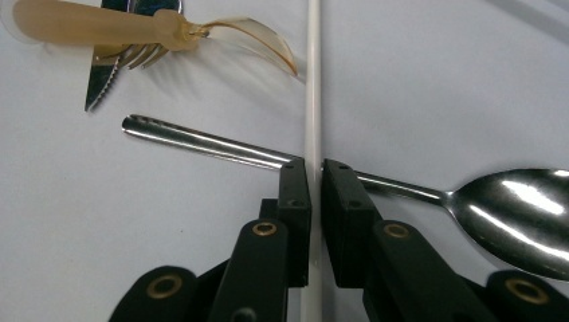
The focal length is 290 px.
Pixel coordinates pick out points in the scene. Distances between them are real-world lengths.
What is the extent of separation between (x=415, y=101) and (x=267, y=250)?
0.092m

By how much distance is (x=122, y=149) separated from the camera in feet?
0.396

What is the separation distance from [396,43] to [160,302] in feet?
0.425

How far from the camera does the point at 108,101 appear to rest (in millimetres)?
128

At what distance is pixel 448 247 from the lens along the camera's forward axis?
4.00 inches

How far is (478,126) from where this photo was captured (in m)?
0.114

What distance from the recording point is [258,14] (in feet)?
0.448

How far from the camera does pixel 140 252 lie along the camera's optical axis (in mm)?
108

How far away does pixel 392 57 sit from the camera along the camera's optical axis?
0.413ft

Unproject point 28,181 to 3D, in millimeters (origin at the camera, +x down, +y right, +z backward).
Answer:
(9, -105, -119)

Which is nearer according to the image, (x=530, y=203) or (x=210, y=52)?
(x=530, y=203)

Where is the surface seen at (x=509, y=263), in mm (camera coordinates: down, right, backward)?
(35, 77, -99)

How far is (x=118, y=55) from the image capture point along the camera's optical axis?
131mm

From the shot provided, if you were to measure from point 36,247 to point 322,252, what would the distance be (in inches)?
4.31

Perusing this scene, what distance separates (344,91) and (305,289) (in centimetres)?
7.9

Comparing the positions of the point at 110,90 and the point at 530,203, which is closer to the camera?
the point at 530,203

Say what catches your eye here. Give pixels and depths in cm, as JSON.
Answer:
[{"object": "thin white chopstick", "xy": [312, 79], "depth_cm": 12.4}, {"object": "steel spoon", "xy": [517, 213], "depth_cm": 10.2}]

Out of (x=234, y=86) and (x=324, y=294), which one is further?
(x=234, y=86)
